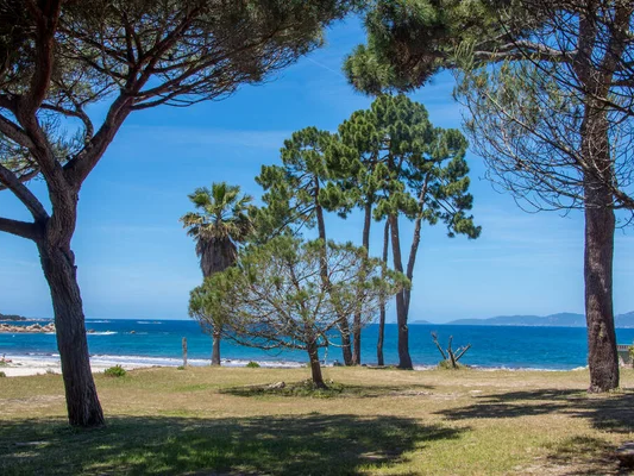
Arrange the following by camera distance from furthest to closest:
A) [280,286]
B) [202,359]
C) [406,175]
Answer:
[202,359] → [406,175] → [280,286]

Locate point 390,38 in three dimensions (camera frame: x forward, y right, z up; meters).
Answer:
(12.75, 1.45, 3.92)

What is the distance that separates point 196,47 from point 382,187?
15503mm

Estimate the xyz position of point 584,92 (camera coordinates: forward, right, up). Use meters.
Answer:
(5.95, 2.47, 1.34)

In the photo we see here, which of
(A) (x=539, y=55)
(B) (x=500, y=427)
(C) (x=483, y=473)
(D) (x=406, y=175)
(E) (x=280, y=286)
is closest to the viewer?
(C) (x=483, y=473)

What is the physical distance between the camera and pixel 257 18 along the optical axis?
1027 cm

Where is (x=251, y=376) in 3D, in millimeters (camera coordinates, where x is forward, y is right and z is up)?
(21934, -2208, -4681)

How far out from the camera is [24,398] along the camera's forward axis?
1526 cm

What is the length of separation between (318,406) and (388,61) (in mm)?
7365

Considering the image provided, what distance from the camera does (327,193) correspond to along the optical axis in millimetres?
25450

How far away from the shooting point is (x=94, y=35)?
10473mm

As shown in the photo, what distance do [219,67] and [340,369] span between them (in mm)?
15255

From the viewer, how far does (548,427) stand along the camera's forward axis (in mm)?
8130

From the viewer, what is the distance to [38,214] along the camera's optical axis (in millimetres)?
9903

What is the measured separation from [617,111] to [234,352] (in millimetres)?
65438

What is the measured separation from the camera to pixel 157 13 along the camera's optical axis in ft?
33.1

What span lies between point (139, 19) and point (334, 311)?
8875mm

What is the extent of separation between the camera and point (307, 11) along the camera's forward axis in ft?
34.2

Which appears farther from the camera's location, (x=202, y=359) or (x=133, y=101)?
(x=202, y=359)

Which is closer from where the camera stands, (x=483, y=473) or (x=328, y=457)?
(x=483, y=473)

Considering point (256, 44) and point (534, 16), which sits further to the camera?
point (256, 44)

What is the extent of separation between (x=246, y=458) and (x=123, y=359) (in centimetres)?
4811

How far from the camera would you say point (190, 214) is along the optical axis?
32.6 metres
